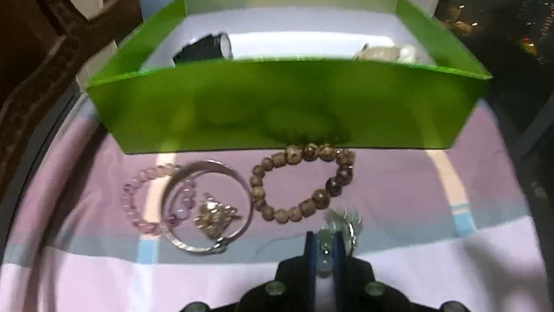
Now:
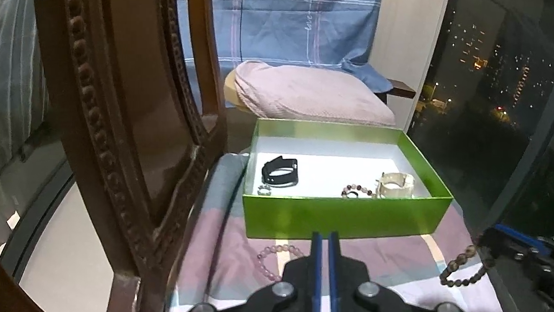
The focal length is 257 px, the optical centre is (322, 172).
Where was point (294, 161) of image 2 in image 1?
[223, 36]
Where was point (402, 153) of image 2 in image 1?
[403, 26]
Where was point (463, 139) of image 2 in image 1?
[491, 48]
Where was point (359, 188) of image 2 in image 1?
hidden
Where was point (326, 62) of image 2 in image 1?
out of view
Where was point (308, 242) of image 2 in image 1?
[206, 158]
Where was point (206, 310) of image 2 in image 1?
on the gripper
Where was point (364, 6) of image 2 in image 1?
out of view
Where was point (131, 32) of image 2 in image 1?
out of view
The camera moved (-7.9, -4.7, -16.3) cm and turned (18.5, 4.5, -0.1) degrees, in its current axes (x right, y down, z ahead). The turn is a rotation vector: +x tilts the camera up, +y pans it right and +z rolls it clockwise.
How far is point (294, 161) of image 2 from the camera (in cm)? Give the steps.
Match in image 1: (223, 36)
Lens distortion: too large to triangulate
Depth by eye: about 40.9 cm
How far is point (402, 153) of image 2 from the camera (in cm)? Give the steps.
Match in image 1: (403, 26)
Lens distortion: too large to triangulate
Depth by eye: about 47.5 cm
